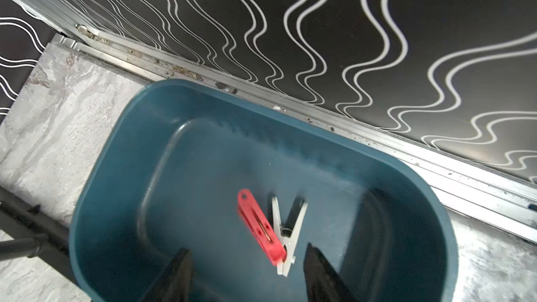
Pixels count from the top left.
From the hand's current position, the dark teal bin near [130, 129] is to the left.
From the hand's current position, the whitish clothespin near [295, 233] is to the right.
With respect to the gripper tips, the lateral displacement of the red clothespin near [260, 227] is 0.7 centimetres right.
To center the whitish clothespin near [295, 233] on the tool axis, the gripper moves 3.7 centimetres right and 7.2 centimetres down.
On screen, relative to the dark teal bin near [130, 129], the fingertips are lower.
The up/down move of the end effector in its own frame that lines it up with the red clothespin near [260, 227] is 6.7 centimetres down.
